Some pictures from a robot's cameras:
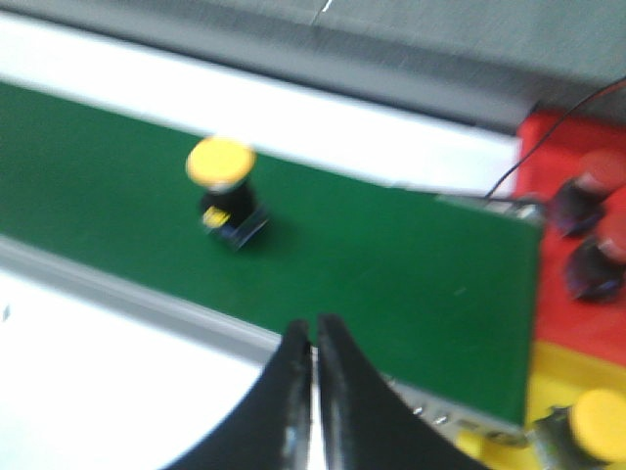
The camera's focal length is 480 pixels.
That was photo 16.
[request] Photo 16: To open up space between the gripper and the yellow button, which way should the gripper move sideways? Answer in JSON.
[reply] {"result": "right"}
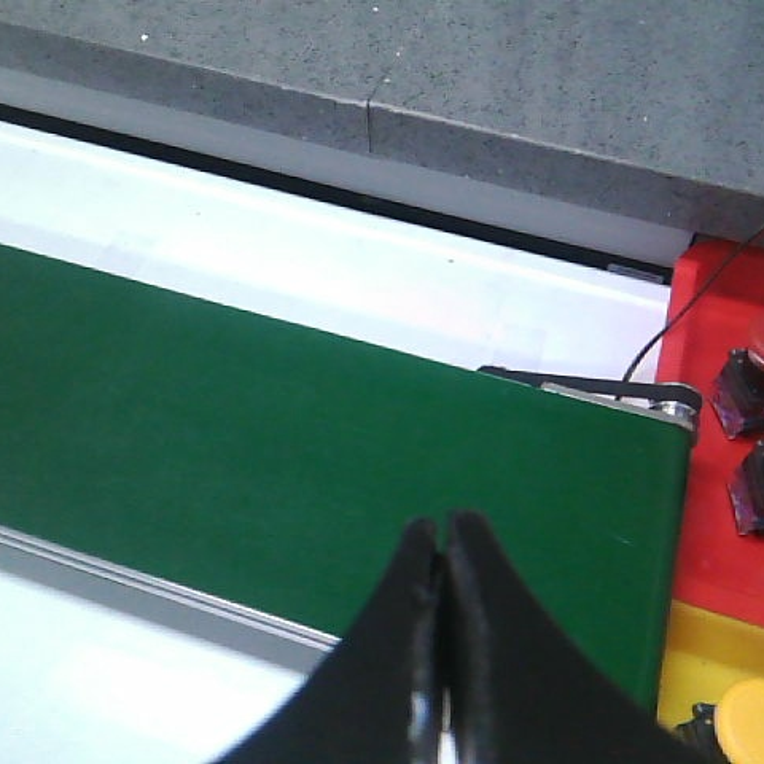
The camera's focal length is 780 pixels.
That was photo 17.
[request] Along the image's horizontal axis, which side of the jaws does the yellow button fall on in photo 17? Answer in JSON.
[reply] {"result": "right"}
